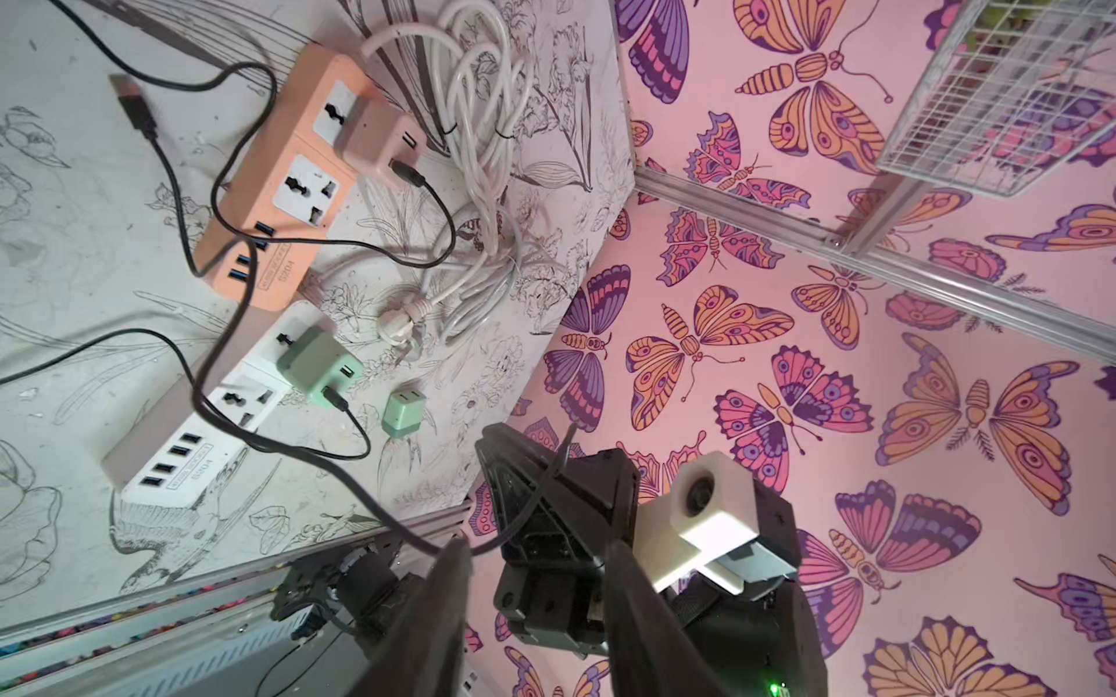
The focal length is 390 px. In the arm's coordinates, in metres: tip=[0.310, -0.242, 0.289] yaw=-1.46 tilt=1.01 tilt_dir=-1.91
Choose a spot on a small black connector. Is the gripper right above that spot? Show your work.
Small black connector: pixel (129, 95)
Spot straight below the gripper: (97, 204)
Error right in the picture ≈ 0.040 m
Error up in the picture ≈ 0.038 m
Picture right, in the arm's axes = (cos(yaw), sin(yaw)) = (cos(-1.46), sin(-1.46)) = (0.111, -0.994)
Picture up, in the arm's axes = (-sin(yaw), cos(yaw)) = (0.994, 0.111)
Move = error right * picture right + error up * picture up = 0.040 * (0.111, -0.994) + 0.038 * (0.994, 0.111) = (0.042, -0.036) m
Goal = tip + move = (0.310, -0.242) + (0.042, -0.036) = (0.352, -0.278) m
Distance to move = sqrt(0.042^2 + (-0.036)^2) = 0.055 m
Lined up (within 0.02 m)? 0.055 >= 0.02, so no
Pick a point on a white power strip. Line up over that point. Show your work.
White power strip: pixel (172, 453)
Spot straight below the gripper: (97, 204)
Error right in the picture ≈ -0.061 m (as if seen from straight overhead; perspective puts the point's pixel right of the landing spot)
Error up in the picture ≈ -0.131 m
Picture right, in the arm's axes = (cos(yaw), sin(yaw)) = (cos(-1.46), sin(-1.46)) = (0.111, -0.994)
Picture up, in the arm's axes = (-sin(yaw), cos(yaw)) = (0.994, 0.111)
Move = error right * picture right + error up * picture up = -0.061 * (0.111, -0.994) + (-0.131) * (0.994, 0.111) = (-0.137, 0.046) m
Goal = tip + move = (0.310, -0.242) + (-0.137, 0.046) = (0.173, -0.196) m
Distance to move = sqrt((-0.137)^2 + 0.046^2) = 0.145 m
Already lined up (within 0.02 m)? 0.145 >= 0.02, so no
